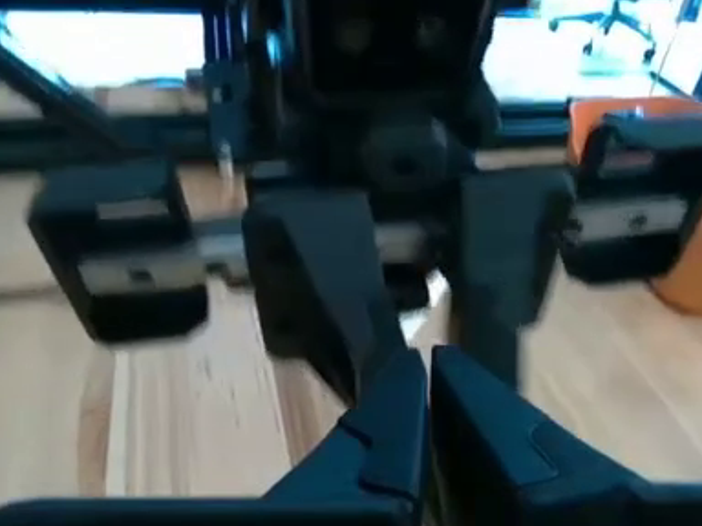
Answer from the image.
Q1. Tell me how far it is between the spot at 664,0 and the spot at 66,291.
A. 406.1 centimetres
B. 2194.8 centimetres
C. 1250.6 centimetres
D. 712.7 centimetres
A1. A.

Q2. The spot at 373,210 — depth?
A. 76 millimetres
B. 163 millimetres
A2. B.

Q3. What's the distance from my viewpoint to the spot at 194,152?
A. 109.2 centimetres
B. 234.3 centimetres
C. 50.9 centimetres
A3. C.

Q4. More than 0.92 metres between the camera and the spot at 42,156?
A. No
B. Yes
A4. A.

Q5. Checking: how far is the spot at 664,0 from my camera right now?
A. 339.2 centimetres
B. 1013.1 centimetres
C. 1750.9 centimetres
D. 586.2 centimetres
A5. A.

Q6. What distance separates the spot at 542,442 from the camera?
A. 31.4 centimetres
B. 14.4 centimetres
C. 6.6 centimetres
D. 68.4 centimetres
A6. C.

